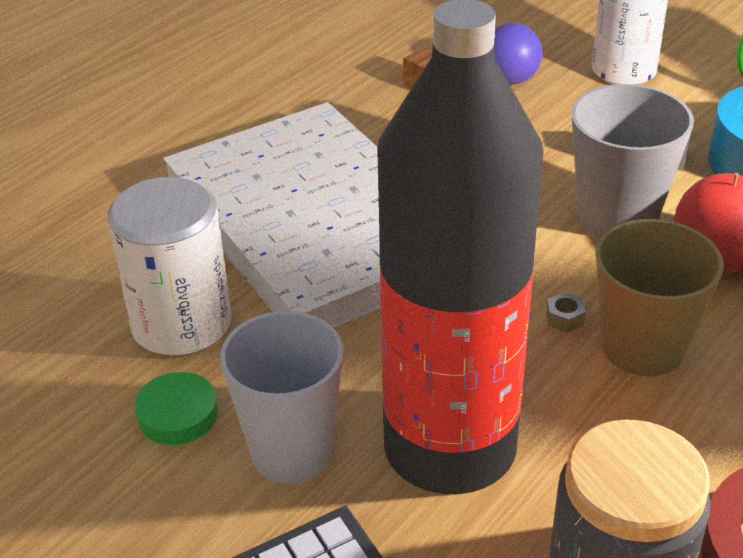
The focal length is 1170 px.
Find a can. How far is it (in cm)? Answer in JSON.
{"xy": [170, 265], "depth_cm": 77.7}
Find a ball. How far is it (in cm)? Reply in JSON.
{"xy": [516, 51], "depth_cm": 106.7}
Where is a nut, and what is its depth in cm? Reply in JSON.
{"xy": [567, 306], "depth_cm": 85.9}
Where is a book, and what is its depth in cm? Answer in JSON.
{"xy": [297, 211], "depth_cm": 91.9}
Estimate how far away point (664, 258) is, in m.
0.821
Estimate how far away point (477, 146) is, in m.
0.580
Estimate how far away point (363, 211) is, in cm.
91.7
